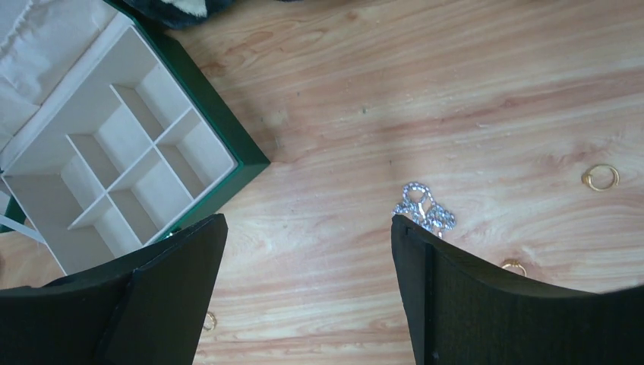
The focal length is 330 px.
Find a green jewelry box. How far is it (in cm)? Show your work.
Position in the image: (140, 153)
Opposite edges: (23, 210), (202, 74)
Size in the image = √((202 - 23)² + (210 - 74)²) = 225 px
Actual size ≈ 23.6 cm
Depth = focal length × actual size / size in the image = 330 × 23.6 / 225 = 34.6 cm
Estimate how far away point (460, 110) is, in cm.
28.7
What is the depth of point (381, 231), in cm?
31.1
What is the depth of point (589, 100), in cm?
26.3
